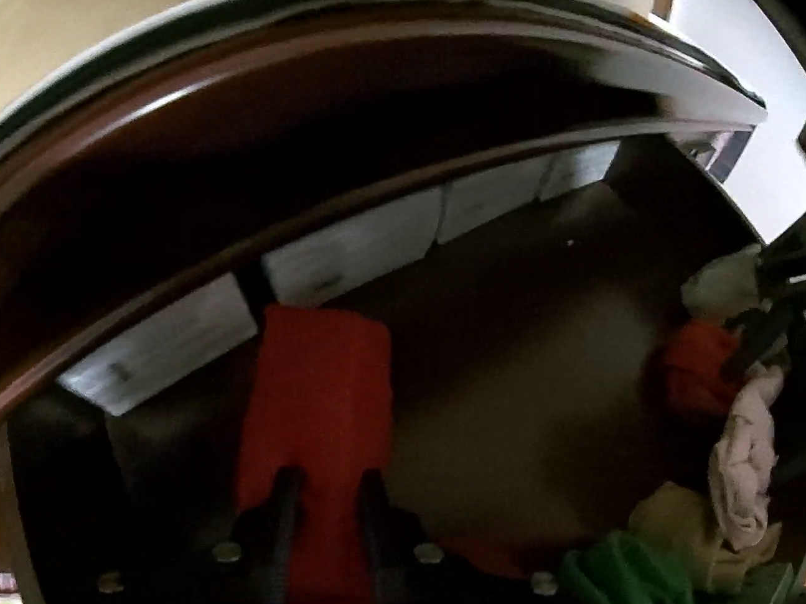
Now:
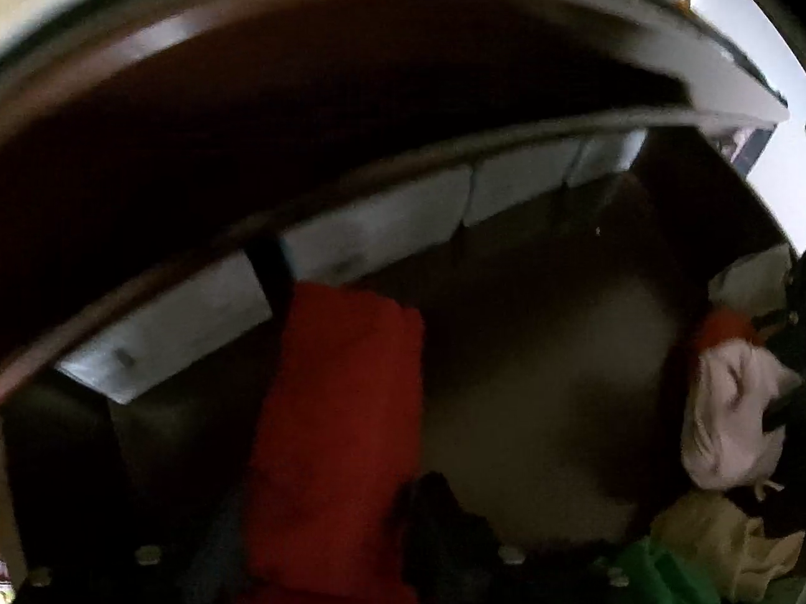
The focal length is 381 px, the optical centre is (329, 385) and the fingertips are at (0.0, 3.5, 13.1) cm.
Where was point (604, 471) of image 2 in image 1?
[577, 471]
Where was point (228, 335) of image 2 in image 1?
[216, 351]
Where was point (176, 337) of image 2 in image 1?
[169, 352]
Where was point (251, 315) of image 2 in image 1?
[238, 332]
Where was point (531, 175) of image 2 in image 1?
[503, 192]
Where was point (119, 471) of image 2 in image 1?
[114, 477]
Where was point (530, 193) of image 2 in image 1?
[503, 208]
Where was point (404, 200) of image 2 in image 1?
[379, 222]
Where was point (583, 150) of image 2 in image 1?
[555, 165]
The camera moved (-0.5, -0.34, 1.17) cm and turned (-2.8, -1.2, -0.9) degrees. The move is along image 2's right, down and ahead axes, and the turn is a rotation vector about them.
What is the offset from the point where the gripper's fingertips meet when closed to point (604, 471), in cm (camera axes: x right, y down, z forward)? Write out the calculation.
Match in image 1: (577, 471)
Lens distortion: too large to triangulate
Depth by eye ≈ 13.7 cm
Right of the camera ≈ 12.5 cm
Down from the camera ≈ 3.9 cm
Offset = (right, down, depth) - fingertips = (12.5, 3.9, 13.7) - (0.0, 3.5, 13.1) = (12.5, 0.4, 0.6) cm
Between the fingers? no
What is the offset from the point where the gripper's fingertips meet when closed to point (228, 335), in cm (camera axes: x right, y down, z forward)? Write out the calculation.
Match in image 1: (216, 351)
Lens distortion: small
Without the rotation = (216, 351) rotated by (2.8, 1.2, 0.9) degrees = (225, 331)
Parallax in y = 331 - 335 = -4 px, too small to triangulate
Depth by eye ≈ 17.5 cm
Right of the camera ≈ -4.8 cm
Down from the camera ≈ -2.3 cm
Offset = (right, down, depth) - fingertips = (-4.8, -2.3, 17.5) - (0.0, 3.5, 13.1) = (-4.8, -5.8, 4.4) cm
Between the fingers? no
